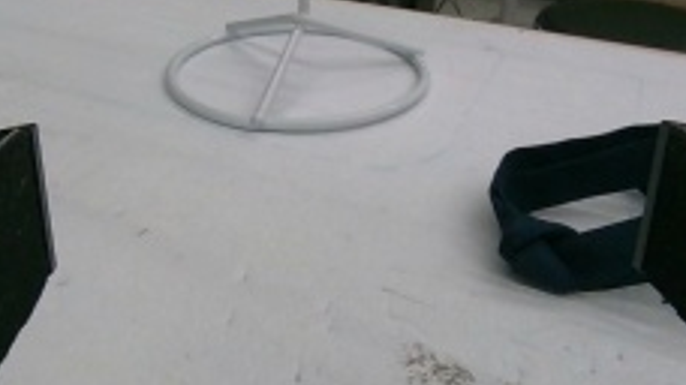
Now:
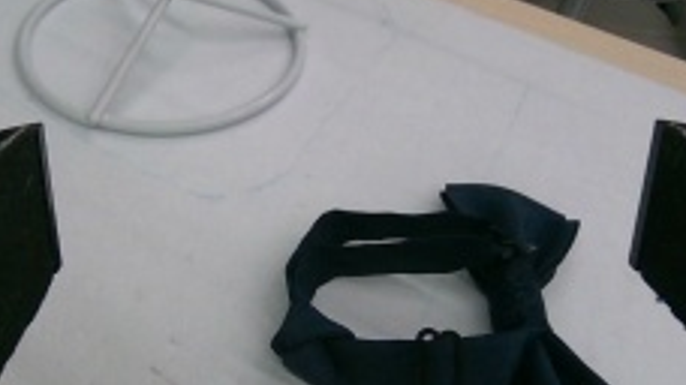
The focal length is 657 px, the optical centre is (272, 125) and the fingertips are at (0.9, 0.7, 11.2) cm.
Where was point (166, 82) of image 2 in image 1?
[310, 98]
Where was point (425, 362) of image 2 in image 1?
[653, 239]
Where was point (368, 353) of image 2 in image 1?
[594, 243]
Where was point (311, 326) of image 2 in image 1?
[532, 228]
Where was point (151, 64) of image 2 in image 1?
[291, 88]
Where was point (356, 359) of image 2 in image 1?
[583, 252]
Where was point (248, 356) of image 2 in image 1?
[472, 274]
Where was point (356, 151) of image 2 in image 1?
[505, 130]
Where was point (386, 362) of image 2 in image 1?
[615, 247]
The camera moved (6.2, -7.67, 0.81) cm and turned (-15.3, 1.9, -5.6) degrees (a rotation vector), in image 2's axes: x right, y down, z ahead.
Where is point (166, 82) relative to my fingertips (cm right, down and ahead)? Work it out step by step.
Match in image 1: (310, 98)
Lens distortion: small
With the camera's turn undone = (310, 98) rotated by (15.3, -1.9, 5.6) degrees = (301, -81)
Parallax in y = -81 - 82 = -163 px
Pixels from centre = -81 - 125 = -206 px
Depth = (focal length * move down - pixels from centre * move ahead) / parallax = (657 * (-7.67) - (-206) * 0.81) / (-163) = (-5039.19 - (-166.86)) / (-163) = -4872.33 / (-163) = 29.9 cm
Right of the camera = (x - centre x) * depth / focal length = (166 - 272) * 29.9 / 657 = -4.8 cm
Down from the camera = (y - centre y) * depth / focal length = (82 - 125) * 29.9 / 657 = -2.0 cm
From the fingertips = (right, down, depth) - fingertips = (-4.8, -2.0, 29.9) - (0.9, 0.7, 11.2) = (-5.7, -2.7, 18.7) cm
Would closing now pinch that exact spot? no
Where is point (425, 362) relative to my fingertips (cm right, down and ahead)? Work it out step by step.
Match in image 1: (653, 239)
Lens distortion: small
With the camera's turn undone = (653, 239) rotated by (15.3, -1.9, 5.6) degrees = (614, 96)
Parallax in y = 96 - 362 = -266 px
Pixels from centre = 96 - 125 = -29 px
Depth = (focal length * move down - pixels from centre * move ahead) / parallax = (657 * (-7.67) - (-29) * 0.81) / (-266) = (-5039.19 - (-23.49)) / (-266) = -5015.7 / (-266) = 18.9 cm
Right of the camera = (x - centre x) * depth / focal length = (425 - 272) * 18.9 / 657 = 4.4 cm
Down from the camera = (y - centre y) * depth / focal length = (362 - 125) * 18.9 / 657 = 6.8 cm
From the fingertips = (right, down, depth) - fingertips = (4.4, 6.8, 18.9) - (0.9, 0.7, 11.2) = (3.5, 6.1, 7.7) cm
Would closing now pinch that exact spot? no
